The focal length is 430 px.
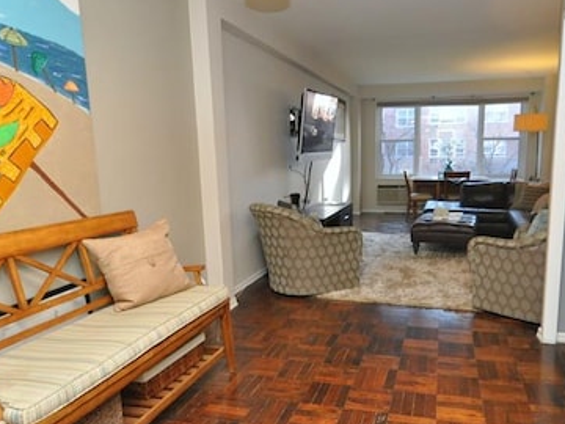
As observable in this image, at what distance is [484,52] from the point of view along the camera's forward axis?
5.31 meters

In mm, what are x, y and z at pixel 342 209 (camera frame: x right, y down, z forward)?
(802, -28, 5450)

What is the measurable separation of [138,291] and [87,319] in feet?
0.81

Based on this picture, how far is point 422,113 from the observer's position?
8264mm

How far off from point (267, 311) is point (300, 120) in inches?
86.7

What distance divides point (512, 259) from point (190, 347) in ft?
7.52

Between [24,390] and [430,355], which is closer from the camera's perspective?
[24,390]

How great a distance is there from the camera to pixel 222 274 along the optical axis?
11.5 feet

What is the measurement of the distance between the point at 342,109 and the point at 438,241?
147 inches

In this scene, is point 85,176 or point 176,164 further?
point 176,164

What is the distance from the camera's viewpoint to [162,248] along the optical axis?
2.41 meters

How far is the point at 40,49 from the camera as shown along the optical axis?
6.99 ft

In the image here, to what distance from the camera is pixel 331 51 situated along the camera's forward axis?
543cm

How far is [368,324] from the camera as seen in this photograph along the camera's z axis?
3.16 metres

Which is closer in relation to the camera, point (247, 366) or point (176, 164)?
point (247, 366)

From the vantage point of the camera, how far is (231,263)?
3.61 m

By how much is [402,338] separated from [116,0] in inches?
107

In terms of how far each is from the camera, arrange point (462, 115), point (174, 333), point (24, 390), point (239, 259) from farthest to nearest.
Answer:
point (462, 115), point (239, 259), point (174, 333), point (24, 390)

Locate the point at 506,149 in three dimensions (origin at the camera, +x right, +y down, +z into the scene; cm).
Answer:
(426, -118, 769)

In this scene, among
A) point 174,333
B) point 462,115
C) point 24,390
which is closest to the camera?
point 24,390

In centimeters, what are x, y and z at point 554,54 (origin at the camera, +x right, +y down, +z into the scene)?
(365, -211, 534)

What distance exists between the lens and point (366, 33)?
14.9 ft

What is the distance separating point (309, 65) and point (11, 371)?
4.64m
